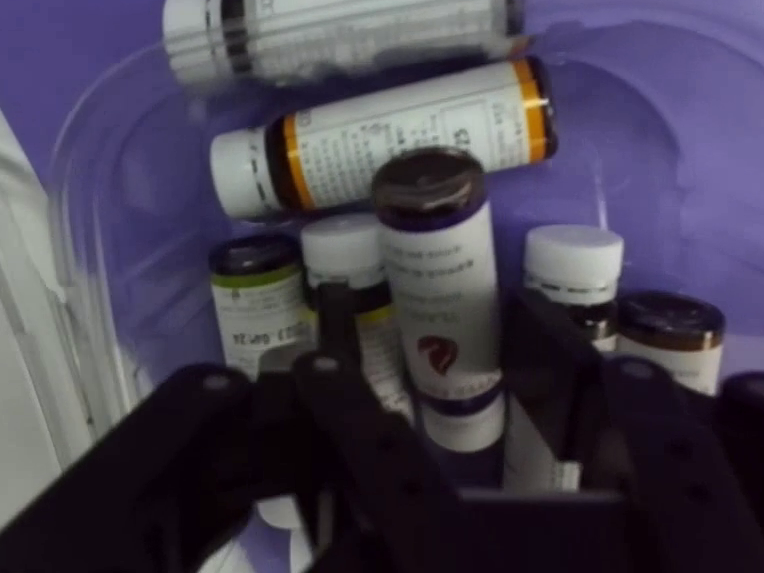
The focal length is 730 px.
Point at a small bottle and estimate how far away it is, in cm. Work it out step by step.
Pixel: (298, 165)
Endpoints: (213, 178), (551, 104)
Size in pixels = √((551 - 213)² + (178 - 104)²) = 346 px
Actual size ≈ 7.9 cm
Distance from the camera = focal length × actual size / size in pixels = 730 × 7.9 / 346 = 16.7 cm
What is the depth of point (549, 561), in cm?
8.5
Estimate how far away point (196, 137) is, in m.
0.194
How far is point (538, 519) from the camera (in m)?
0.093
